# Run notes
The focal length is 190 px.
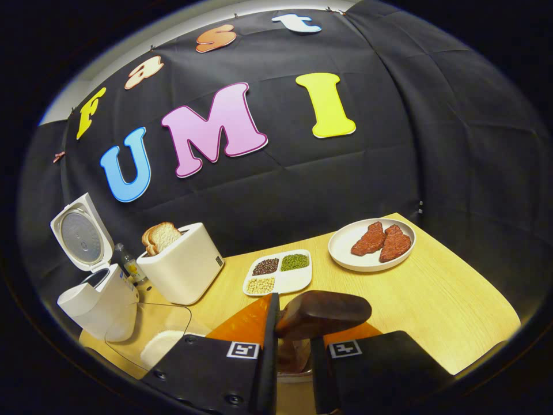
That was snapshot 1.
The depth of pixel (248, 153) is fifty-eight centimetres.
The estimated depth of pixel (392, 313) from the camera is nineteen centimetres.
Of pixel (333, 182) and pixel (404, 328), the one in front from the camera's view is pixel (404, 328).
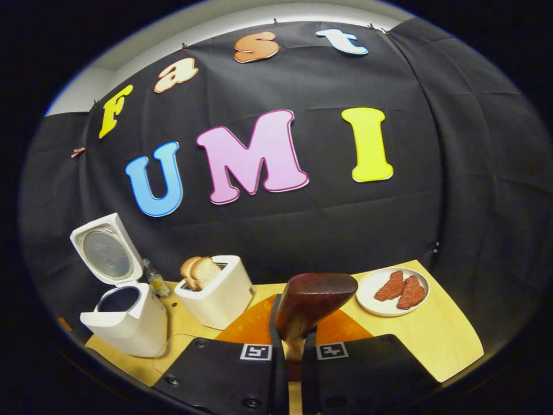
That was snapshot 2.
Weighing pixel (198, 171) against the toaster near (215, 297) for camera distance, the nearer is the toaster near (215, 297).
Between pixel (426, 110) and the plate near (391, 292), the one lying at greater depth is pixel (426, 110).
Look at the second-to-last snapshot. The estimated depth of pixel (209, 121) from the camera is fifty-five centimetres.
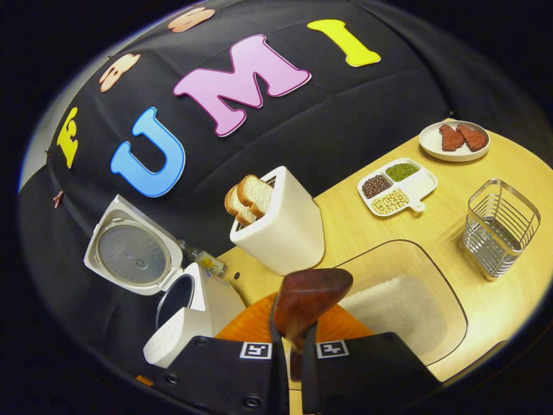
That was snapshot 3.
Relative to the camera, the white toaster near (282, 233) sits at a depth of thirty-one centimetres.
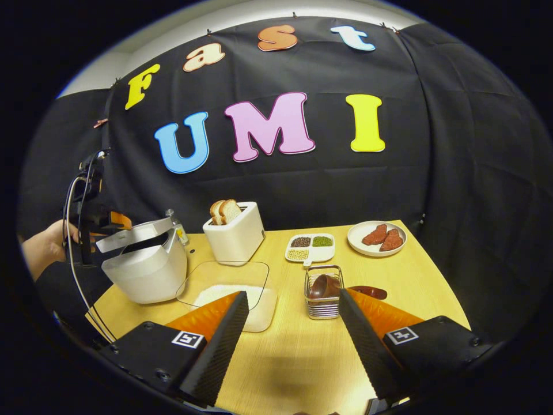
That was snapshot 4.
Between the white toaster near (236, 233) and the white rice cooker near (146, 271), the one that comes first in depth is the white rice cooker.
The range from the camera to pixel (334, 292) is thirty centimetres.
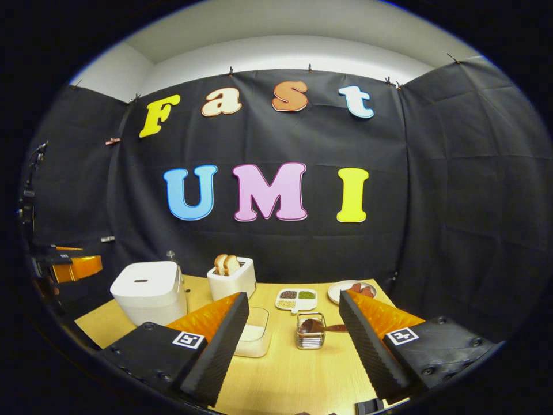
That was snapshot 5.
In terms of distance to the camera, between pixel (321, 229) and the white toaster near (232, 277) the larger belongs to pixel (321, 229).
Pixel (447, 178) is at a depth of fifty-nine centimetres.
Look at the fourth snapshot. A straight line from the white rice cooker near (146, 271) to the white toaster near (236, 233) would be thirty centimetres long.
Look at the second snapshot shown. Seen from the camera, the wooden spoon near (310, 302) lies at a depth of six centimetres.
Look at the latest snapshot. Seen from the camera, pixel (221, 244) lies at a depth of ninety-two centimetres.
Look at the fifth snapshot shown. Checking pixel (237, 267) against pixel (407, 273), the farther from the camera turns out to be pixel (407, 273).
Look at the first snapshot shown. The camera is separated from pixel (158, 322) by thirty centimetres.
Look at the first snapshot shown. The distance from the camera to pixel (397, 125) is fifty-four centimetres.
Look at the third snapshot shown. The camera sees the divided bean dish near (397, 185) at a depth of thirty-four centimetres.
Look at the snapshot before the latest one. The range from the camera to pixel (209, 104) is seventy centimetres.
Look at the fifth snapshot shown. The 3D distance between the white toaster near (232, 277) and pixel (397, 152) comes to one hundred eleven centimetres.
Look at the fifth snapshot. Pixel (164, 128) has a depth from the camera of eighty-seven centimetres.
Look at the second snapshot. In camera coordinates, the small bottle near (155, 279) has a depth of fifty-six centimetres.
